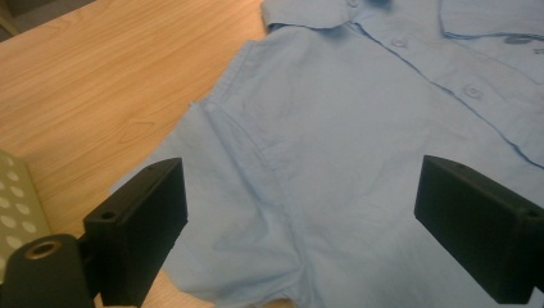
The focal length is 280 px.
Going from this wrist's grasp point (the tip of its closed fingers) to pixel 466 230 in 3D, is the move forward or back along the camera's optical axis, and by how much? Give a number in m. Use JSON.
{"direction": "back", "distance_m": 0.038}

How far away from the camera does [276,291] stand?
17.4 cm

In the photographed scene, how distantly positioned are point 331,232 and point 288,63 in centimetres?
14.6

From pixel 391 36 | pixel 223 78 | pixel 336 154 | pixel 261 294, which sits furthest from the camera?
pixel 391 36

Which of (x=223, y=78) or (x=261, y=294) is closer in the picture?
(x=261, y=294)

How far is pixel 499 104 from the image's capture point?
0.751ft

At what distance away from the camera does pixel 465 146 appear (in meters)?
0.21

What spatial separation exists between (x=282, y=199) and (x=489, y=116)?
0.598ft

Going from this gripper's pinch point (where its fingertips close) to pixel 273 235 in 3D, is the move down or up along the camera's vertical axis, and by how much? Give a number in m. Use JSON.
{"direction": "down", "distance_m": 0.047}

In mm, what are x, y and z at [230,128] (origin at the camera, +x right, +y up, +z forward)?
(-33, 19, 216)

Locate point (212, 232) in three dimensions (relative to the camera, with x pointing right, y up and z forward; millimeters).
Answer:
(-40, -52, 184)

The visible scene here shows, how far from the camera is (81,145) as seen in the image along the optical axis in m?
0.23

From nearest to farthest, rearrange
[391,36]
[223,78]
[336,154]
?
[336,154] → [223,78] → [391,36]

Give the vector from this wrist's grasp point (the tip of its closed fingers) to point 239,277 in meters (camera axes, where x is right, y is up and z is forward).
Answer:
(-0.031, -0.070, 0.060)

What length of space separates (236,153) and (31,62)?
0.24 metres

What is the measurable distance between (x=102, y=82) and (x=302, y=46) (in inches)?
7.39

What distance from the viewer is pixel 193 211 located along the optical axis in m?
0.19

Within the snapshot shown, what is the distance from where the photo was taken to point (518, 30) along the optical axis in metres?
0.26

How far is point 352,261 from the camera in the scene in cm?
18.3

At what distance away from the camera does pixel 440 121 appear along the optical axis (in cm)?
22.4

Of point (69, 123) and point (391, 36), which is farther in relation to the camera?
point (391, 36)

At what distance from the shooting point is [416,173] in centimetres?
20.6

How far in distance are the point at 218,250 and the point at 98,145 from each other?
138 millimetres

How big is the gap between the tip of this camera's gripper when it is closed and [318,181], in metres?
0.10

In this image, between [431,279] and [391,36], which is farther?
[391,36]

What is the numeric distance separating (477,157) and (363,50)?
0.13m

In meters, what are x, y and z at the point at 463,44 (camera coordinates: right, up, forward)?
(0.179, 0.103, 0.258)
